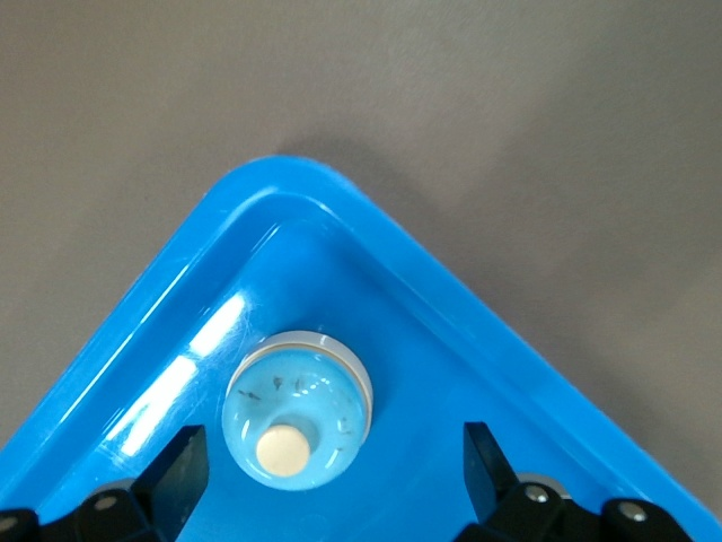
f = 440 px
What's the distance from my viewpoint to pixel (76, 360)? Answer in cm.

16.7 cm

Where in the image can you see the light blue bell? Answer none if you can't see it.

(297, 420)

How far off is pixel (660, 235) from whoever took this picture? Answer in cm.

18.5 cm

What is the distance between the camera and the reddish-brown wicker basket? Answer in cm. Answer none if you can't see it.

none

